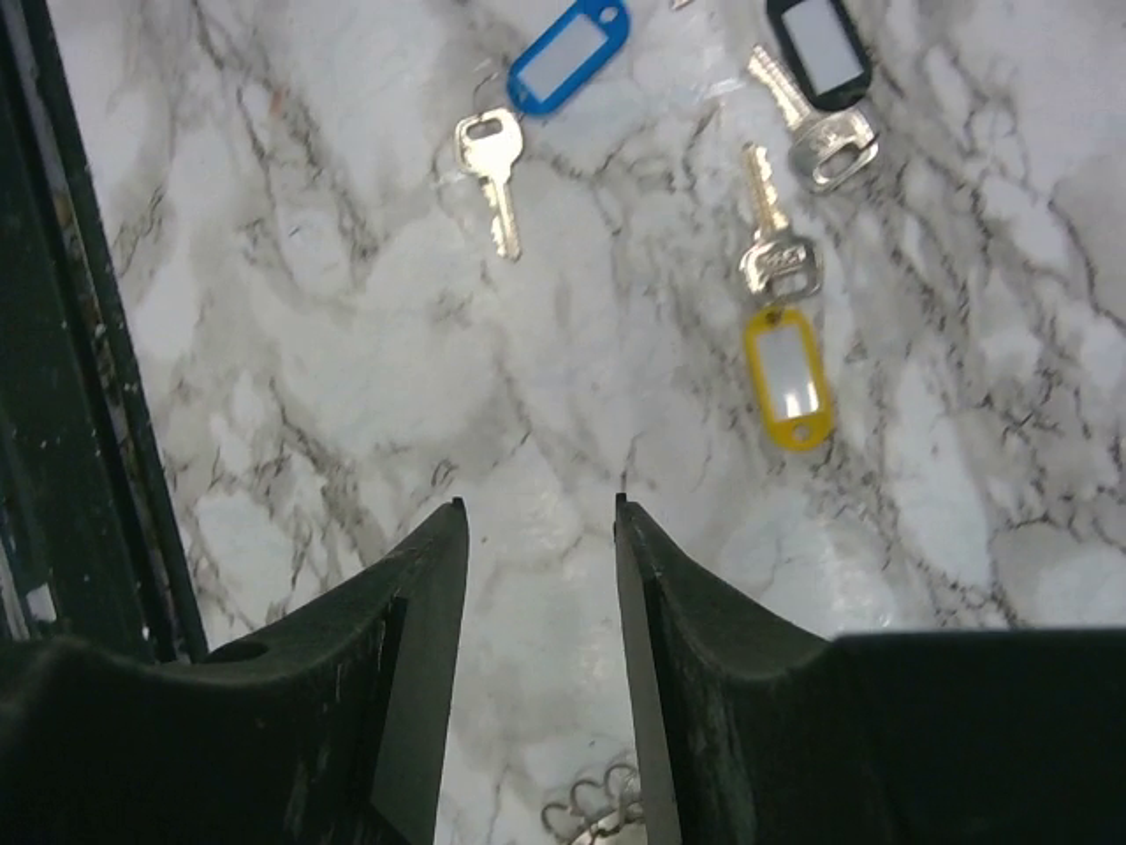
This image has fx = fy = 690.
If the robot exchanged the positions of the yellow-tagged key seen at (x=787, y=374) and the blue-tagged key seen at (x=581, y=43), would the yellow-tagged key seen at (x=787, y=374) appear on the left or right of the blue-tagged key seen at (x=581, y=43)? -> left
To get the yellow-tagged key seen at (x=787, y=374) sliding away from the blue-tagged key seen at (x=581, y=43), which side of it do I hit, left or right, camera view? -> left
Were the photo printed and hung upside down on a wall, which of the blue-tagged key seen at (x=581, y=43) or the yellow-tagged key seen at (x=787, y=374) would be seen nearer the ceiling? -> the yellow-tagged key
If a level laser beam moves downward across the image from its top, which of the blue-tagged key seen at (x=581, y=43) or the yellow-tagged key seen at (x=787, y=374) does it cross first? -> the blue-tagged key
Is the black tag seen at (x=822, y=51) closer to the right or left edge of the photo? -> right
